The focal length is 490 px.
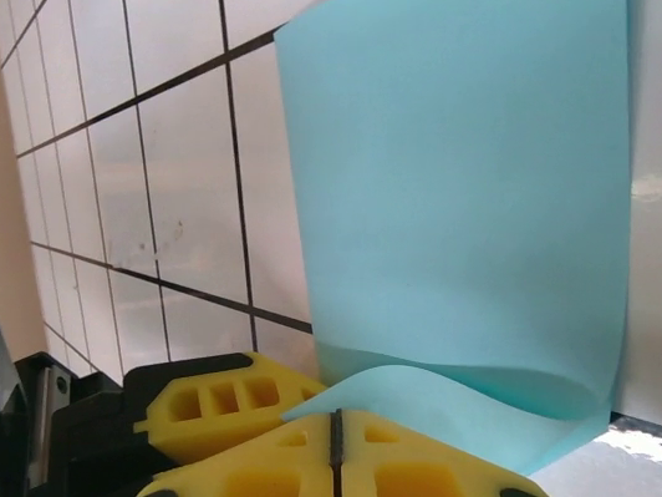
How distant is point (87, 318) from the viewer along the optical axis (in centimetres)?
42.4

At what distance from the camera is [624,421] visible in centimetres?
9.7

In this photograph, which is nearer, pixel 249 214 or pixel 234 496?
pixel 234 496

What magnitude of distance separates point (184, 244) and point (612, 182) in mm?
196

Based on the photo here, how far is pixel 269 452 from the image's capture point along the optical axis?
0.239 feet

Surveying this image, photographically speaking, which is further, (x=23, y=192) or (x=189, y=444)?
(x=23, y=192)

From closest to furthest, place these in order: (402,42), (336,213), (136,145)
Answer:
(402,42) < (336,213) < (136,145)

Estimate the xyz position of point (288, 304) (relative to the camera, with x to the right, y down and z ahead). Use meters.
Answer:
(-0.016, 0.021, 0.182)

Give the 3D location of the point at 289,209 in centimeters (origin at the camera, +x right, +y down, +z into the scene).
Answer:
(-1.5, -1.3, 17.3)

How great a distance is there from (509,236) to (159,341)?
0.240m

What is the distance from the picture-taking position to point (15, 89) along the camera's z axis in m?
0.510

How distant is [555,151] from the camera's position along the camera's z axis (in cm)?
10.0

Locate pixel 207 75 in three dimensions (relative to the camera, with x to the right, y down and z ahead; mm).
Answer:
(-51, -71, 202)

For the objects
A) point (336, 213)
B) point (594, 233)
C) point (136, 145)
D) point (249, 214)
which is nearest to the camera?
point (594, 233)

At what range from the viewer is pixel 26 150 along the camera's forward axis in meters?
0.515

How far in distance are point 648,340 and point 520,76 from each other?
5.8 cm

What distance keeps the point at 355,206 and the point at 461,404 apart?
62mm

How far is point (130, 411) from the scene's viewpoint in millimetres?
140

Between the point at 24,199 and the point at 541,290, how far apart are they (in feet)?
2.068

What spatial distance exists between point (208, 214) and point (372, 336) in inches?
4.17

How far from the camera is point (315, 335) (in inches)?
6.74

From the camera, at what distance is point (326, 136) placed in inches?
5.98

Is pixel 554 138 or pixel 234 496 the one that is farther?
pixel 554 138
